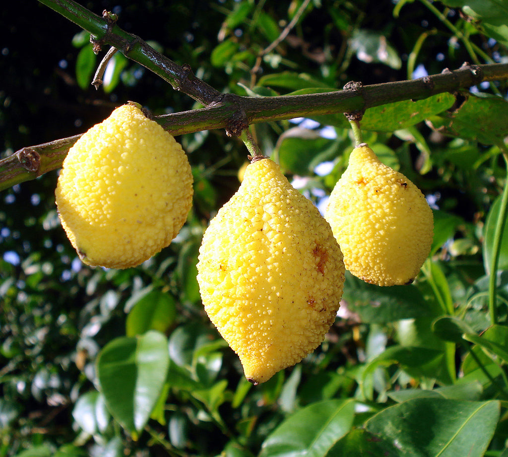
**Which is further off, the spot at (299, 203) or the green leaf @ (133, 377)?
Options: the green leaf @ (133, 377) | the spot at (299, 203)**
the green leaf @ (133, 377)

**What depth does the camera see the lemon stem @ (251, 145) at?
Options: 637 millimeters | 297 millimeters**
297 millimeters

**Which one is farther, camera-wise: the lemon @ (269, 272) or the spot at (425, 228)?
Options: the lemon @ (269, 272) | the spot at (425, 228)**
the spot at (425, 228)

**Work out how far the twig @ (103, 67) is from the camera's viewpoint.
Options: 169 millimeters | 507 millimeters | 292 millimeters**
292 millimeters

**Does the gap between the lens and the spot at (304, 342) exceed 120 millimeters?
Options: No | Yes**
Yes

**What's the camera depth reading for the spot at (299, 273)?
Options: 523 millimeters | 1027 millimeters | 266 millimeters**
266 millimeters

